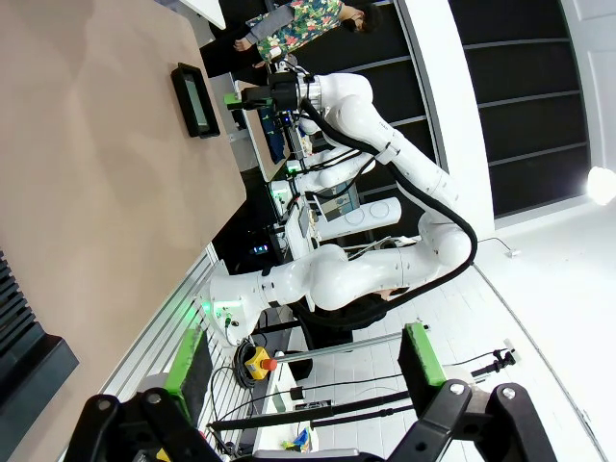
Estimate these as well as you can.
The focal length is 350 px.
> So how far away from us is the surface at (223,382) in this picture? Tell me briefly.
The surface at (223,382) sits about 34.8 inches away.
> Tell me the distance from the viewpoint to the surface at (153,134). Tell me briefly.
Its depth is about 22.7 inches.
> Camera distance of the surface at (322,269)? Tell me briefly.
The surface at (322,269) sits about 34.3 inches away.
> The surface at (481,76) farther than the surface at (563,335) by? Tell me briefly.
Roughly 64.7 inches farther from the camera.
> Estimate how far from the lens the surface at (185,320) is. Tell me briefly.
The camera is 31.4 inches from the surface at (185,320).
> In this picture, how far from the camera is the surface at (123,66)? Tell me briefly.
Around 19.7 inches.
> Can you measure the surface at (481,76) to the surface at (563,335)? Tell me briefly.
About 142.3 inches.
